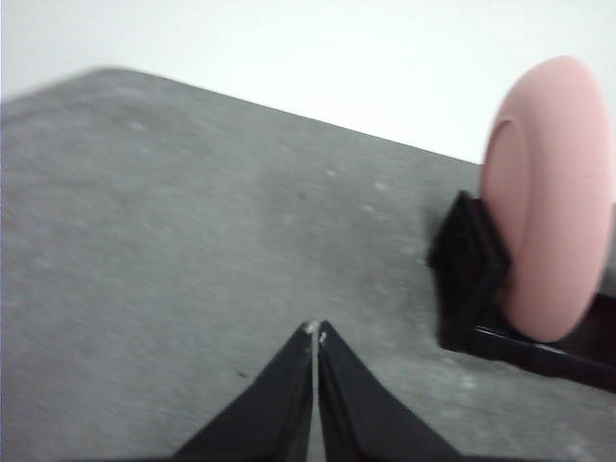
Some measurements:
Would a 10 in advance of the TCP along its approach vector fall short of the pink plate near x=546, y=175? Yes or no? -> No.
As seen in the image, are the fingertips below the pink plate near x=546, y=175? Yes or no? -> Yes.
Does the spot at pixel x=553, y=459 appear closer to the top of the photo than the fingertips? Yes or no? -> No.
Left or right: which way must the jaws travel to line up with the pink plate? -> Pretty sure it's right.
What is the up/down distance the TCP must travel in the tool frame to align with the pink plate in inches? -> Offset is 0.5 in up.
